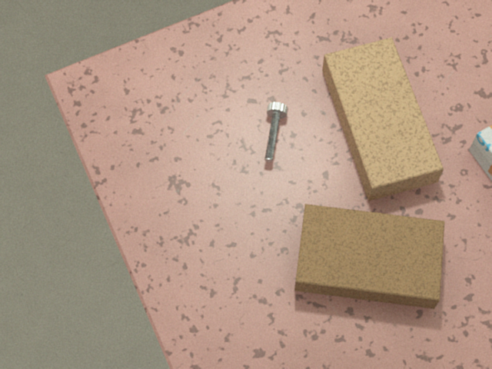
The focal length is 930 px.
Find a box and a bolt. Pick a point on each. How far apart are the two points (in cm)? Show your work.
Box: at (381, 119), depth ≈ 62.0 cm
Bolt: at (275, 114), depth ≈ 63.8 cm
Gap in the image plane ≈ 7.0 cm
Depth gap = 63.8 - 62.0 = 1.8 cm
Total distance = √(gap in the image plane² + depth gap²) = √(7.0² + 1.8²) = 7.2 cm
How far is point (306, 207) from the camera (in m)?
0.600
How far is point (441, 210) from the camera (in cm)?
62.1
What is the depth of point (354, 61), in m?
0.637
